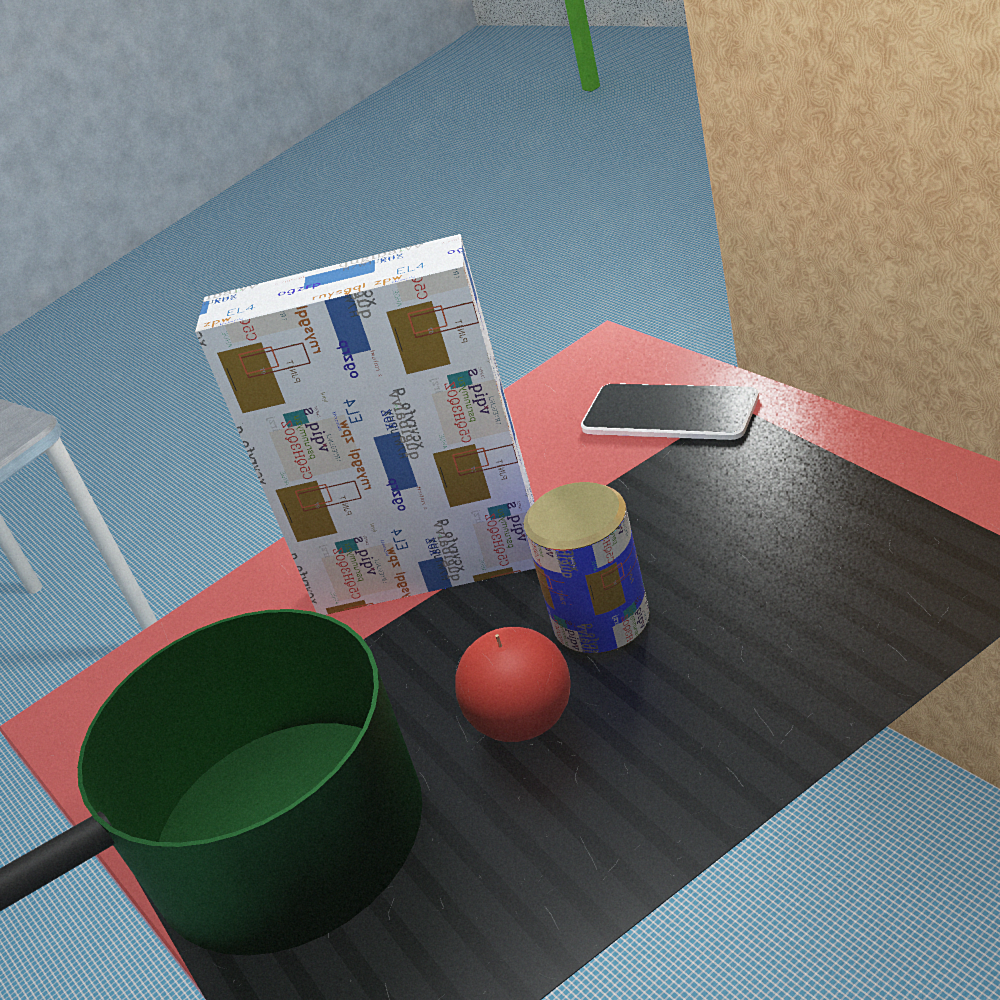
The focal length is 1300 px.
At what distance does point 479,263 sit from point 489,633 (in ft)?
7.311

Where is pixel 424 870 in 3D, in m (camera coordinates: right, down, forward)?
(-0.049, 0.240, 0.845)

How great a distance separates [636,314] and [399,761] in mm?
1952

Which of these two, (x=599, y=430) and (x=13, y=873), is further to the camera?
(x=599, y=430)

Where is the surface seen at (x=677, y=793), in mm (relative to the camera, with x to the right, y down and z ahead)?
(115, 191, 846)

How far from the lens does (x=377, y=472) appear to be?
99.2cm

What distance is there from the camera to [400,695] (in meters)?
0.978

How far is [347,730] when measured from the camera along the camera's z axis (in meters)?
0.956

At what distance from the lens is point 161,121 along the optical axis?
358.4 centimetres

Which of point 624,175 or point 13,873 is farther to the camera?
point 624,175

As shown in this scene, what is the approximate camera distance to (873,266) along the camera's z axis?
4.187ft

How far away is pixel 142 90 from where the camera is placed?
11.536 ft

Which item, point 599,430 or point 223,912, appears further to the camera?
point 599,430

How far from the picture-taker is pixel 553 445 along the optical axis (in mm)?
1192

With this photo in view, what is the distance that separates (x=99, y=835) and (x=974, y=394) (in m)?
0.905

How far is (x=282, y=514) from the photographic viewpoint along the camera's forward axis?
101.0cm

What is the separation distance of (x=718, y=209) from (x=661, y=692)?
672 millimetres
